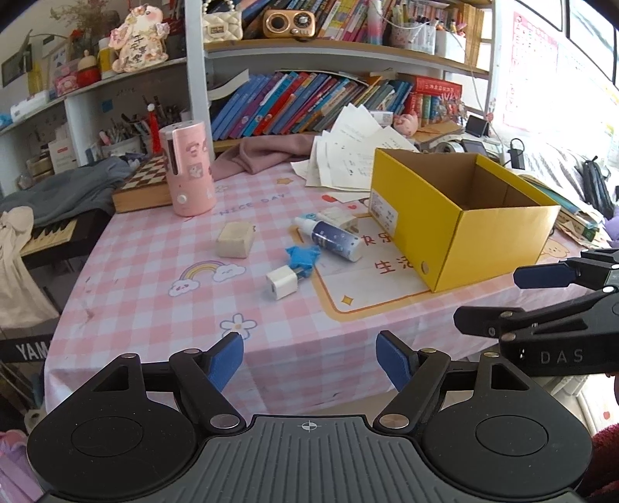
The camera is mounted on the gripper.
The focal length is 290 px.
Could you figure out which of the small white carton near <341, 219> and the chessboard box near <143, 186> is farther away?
The chessboard box
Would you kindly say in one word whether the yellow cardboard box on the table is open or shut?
Open
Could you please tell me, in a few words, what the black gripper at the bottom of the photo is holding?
Nothing, it's empty
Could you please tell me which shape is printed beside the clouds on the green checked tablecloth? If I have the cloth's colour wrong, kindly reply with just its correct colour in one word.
Pink
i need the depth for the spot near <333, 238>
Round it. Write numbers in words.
Thirty-nine centimetres
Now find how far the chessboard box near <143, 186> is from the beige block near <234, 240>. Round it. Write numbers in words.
Twenty-nine centimetres
